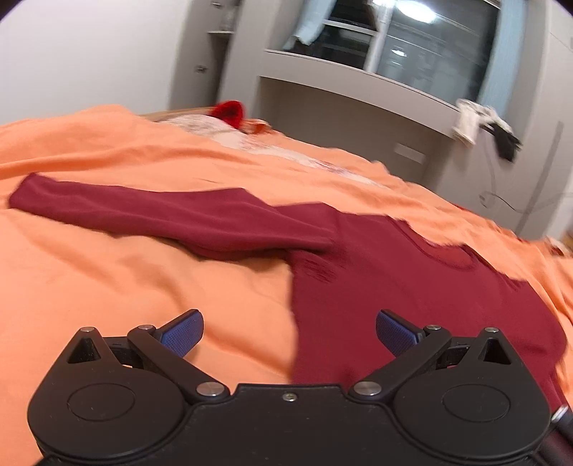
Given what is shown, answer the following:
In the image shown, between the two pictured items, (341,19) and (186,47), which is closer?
(186,47)

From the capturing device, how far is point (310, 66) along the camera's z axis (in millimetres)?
1422

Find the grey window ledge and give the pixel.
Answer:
[357,79]

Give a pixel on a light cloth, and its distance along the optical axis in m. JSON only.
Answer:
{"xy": [468, 122], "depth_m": 1.220}

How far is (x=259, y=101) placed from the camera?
5.636ft

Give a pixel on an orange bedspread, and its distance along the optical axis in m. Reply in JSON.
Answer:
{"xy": [125, 287], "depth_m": 0.175}

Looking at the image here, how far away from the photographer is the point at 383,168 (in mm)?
1097

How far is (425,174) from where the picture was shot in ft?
6.294

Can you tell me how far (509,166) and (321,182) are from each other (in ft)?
5.360

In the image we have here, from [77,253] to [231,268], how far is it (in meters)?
0.149

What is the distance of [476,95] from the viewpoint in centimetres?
172.9

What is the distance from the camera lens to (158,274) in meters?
0.196

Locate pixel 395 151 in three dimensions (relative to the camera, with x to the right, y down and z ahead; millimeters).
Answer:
(855, -774, 1987)

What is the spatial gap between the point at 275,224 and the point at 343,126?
2025mm

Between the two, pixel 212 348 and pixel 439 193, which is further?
pixel 439 193

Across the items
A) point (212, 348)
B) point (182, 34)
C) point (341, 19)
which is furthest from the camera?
point (341, 19)

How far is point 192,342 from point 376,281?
213 millimetres

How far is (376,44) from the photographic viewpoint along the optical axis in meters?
1.698

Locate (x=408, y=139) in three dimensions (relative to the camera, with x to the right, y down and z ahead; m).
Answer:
(0.944, -0.865, 1.907)

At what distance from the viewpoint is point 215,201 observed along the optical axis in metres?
0.318
